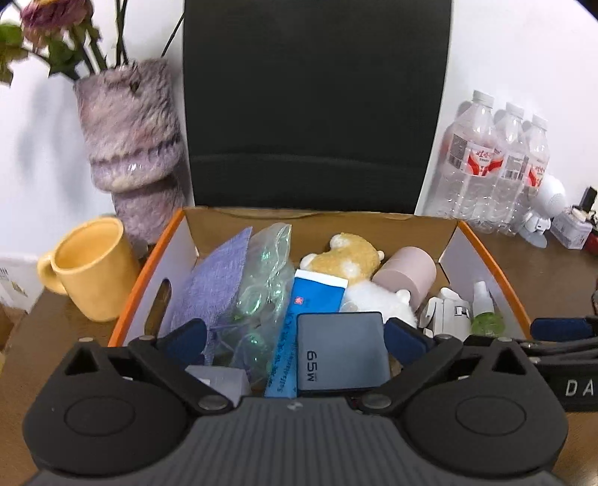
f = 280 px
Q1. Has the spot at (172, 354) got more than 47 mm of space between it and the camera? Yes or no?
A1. yes

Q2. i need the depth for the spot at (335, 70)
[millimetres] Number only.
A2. 213

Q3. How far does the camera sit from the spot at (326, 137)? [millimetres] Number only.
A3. 258

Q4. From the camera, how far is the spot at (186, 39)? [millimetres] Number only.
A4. 190

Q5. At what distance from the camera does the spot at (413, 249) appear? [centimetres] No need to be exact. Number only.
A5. 27

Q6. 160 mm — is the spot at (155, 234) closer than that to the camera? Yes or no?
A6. no

